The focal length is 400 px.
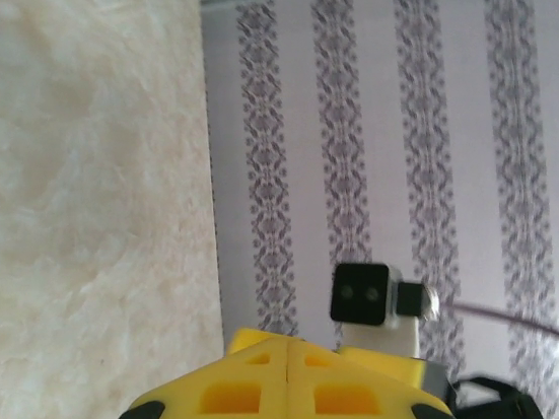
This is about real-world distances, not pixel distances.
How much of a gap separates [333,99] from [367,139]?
89 mm

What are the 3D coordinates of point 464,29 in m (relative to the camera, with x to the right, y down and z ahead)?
(0.292, -0.283, 0.624)

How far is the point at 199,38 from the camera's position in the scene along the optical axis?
2.060 feet

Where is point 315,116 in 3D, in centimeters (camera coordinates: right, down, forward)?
(6.1, -15.8, 67.9)

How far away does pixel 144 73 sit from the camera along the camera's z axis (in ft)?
1.507

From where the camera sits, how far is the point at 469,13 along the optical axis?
62.1 cm

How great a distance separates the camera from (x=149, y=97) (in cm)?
46.5

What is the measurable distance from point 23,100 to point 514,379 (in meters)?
0.731

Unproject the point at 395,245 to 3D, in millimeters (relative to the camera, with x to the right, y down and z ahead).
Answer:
(189, 58, 649)

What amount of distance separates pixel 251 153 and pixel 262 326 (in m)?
0.302

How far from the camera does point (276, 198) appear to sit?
27.25 inches

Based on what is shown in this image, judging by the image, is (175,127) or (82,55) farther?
(175,127)

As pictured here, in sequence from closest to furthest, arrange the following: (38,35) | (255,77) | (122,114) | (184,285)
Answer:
(38,35) < (122,114) < (184,285) < (255,77)

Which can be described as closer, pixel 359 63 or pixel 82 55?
pixel 82 55

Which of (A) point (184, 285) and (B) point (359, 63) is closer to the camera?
(A) point (184, 285)

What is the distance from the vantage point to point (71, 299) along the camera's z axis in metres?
0.322

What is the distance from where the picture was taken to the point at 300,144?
0.684 metres

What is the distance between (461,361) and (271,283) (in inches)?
13.12

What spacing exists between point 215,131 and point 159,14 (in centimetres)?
23.8

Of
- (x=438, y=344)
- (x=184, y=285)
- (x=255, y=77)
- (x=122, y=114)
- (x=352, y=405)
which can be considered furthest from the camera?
(x=255, y=77)

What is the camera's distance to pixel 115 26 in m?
0.410

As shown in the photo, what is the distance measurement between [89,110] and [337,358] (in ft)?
1.173

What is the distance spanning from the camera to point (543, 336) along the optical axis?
602 millimetres
